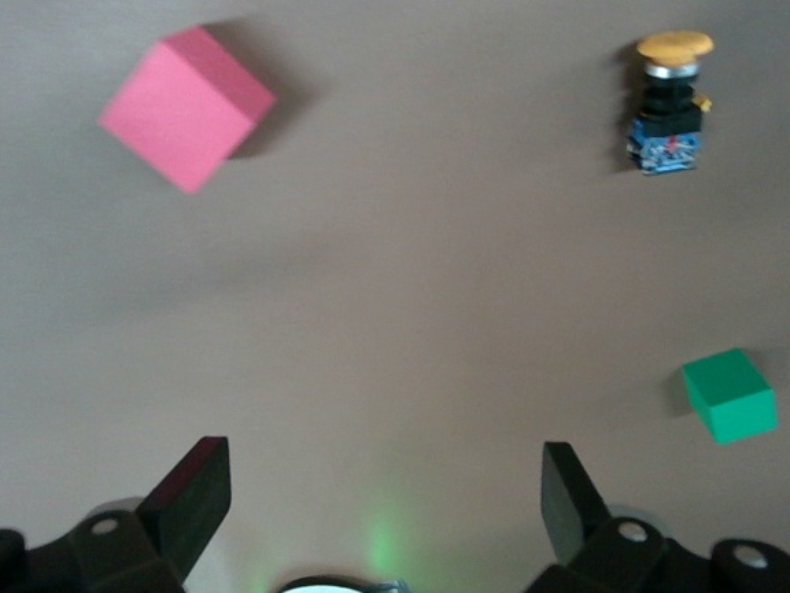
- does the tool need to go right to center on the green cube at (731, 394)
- Yes
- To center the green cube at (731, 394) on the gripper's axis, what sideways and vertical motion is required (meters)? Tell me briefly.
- Shift 0.256 meters right and 0.058 meters down.
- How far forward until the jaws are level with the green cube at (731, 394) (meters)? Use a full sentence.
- Along the tool axis, the green cube at (731, 394) sits beyond the tool tip by 0.248 meters.
